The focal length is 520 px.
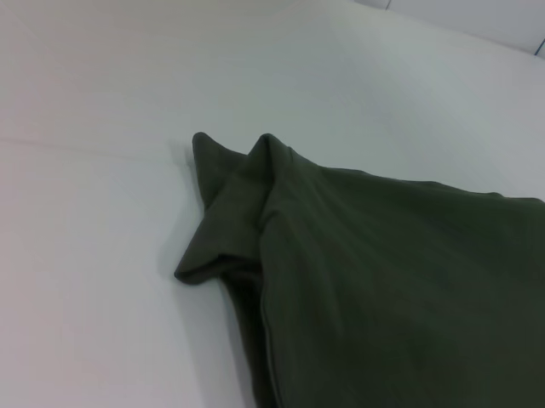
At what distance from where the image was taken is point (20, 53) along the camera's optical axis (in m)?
0.37

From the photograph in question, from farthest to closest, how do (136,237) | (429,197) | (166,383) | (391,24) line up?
1. (391,24)
2. (429,197)
3. (136,237)
4. (166,383)

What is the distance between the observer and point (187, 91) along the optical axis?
0.42m

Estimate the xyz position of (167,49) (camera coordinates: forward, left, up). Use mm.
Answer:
(469, 89, 142)

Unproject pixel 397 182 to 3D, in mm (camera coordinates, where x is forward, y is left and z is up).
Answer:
(381, -96, 18)

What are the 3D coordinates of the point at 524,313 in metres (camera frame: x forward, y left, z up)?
(0.321, -0.157, -0.065)

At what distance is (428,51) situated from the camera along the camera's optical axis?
2.581 feet

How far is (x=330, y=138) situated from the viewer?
43.5 centimetres

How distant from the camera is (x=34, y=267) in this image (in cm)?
22.9

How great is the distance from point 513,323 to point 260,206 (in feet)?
0.54

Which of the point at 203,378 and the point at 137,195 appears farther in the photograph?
the point at 137,195

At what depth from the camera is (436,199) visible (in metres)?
0.38

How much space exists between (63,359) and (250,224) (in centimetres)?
12.3

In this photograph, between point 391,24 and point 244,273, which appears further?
point 391,24

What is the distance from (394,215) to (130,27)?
30.0cm

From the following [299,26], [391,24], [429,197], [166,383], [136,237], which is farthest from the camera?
[391,24]

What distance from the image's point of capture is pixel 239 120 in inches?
16.01

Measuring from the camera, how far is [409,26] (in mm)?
877

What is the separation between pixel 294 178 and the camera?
12.93 inches

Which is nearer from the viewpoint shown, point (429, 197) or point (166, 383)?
point (166, 383)

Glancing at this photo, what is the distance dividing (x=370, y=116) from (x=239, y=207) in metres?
0.25

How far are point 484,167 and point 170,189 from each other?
0.33 metres

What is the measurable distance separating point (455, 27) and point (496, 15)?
81 mm
